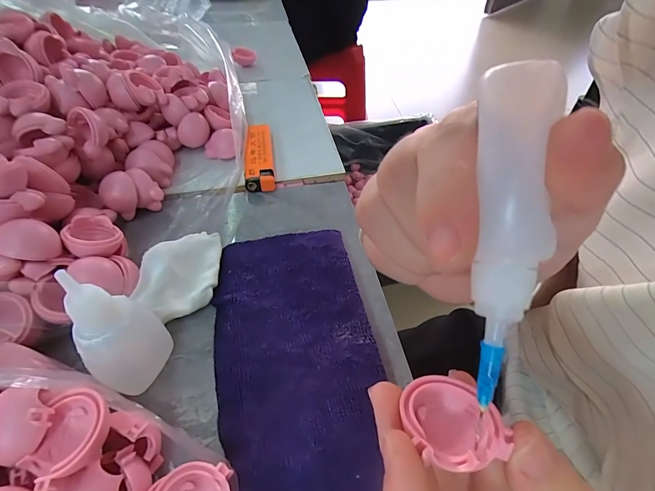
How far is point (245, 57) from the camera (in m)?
0.429
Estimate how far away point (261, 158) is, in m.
0.290
